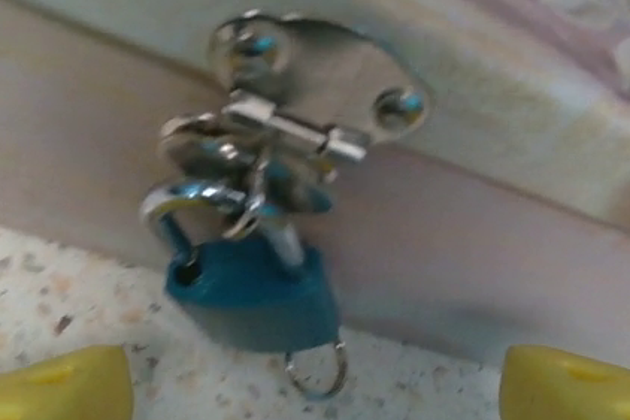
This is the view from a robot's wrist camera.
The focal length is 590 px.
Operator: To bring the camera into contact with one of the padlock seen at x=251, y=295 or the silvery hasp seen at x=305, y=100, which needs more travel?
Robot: the padlock
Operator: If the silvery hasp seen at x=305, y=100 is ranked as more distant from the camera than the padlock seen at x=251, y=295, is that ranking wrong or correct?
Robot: wrong
